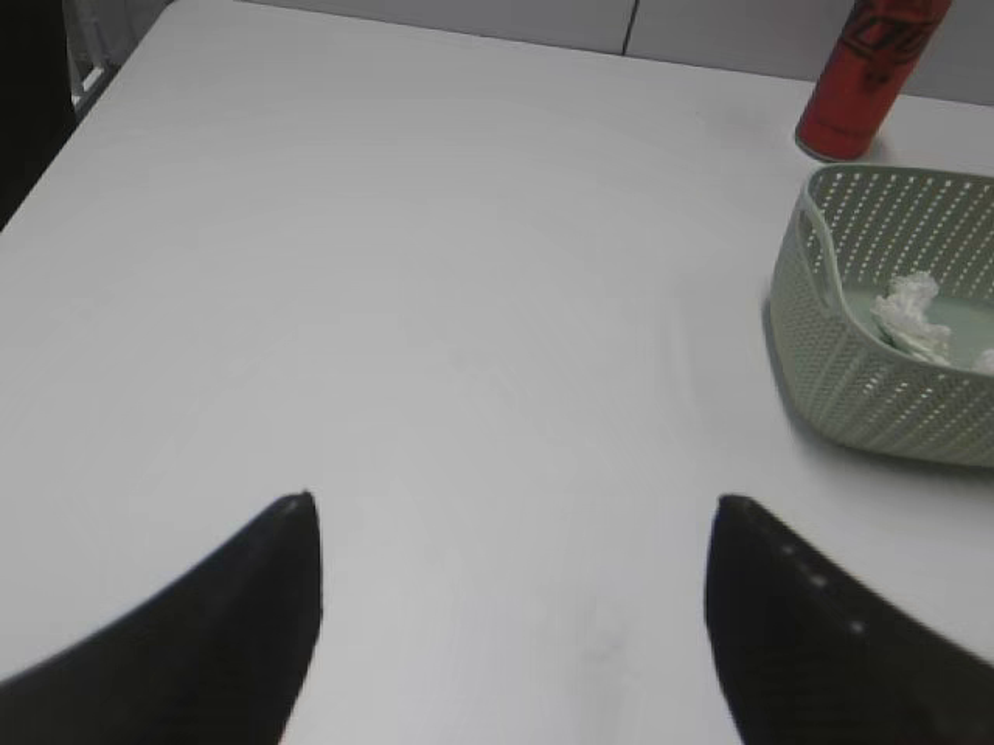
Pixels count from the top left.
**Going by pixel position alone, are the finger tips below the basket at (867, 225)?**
Yep.

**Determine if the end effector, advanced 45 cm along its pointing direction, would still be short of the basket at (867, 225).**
Nope.

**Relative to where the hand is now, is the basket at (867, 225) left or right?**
Right!

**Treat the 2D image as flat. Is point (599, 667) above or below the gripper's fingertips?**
Below.

